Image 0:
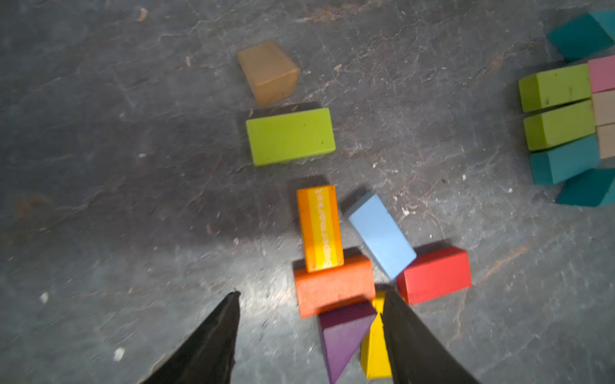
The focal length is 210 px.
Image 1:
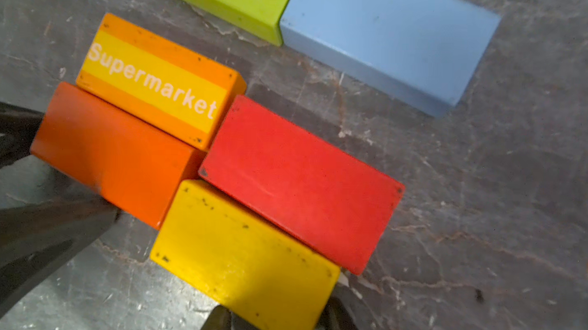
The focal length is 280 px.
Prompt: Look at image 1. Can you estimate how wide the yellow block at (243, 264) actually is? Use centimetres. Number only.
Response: 3.0

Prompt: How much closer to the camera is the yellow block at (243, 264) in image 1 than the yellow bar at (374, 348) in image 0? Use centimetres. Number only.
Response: 7.9

